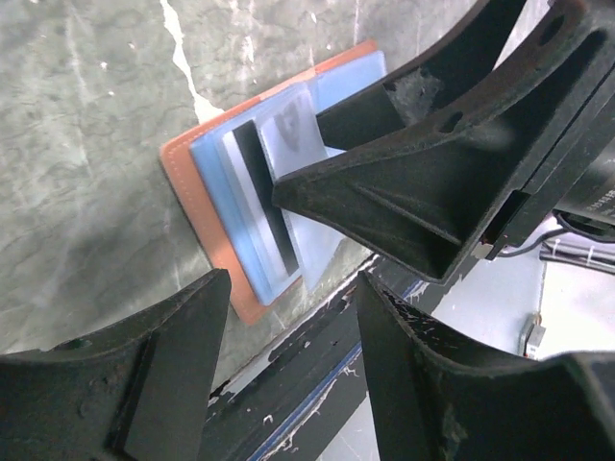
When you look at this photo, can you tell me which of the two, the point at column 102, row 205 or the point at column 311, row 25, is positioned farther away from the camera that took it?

the point at column 311, row 25

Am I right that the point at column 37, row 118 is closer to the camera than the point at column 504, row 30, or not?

yes

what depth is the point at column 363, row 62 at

22.7 cm

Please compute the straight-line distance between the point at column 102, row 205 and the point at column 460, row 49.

16.3 cm

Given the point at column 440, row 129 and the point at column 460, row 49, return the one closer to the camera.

the point at column 440, row 129

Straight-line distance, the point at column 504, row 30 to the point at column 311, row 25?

9.5 cm

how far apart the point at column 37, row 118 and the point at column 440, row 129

13.1 cm

